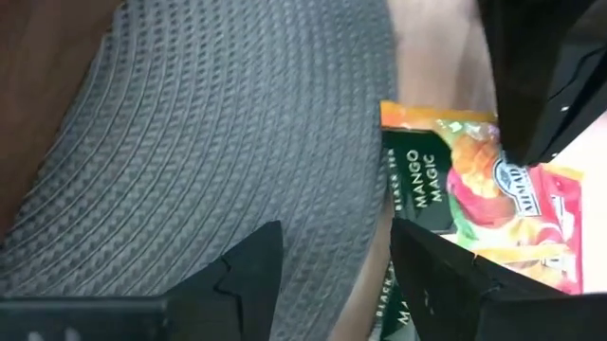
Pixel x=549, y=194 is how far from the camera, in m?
About 0.126 metres from the camera.
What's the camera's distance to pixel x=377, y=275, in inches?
Estimated at 4.5 inches.
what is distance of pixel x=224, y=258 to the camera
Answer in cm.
About 7.5 centimetres from the camera.
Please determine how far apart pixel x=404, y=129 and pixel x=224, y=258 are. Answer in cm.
Estimated: 8.4 centimetres.
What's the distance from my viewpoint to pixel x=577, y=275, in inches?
4.7 inches from the camera.
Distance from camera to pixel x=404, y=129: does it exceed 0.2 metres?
No
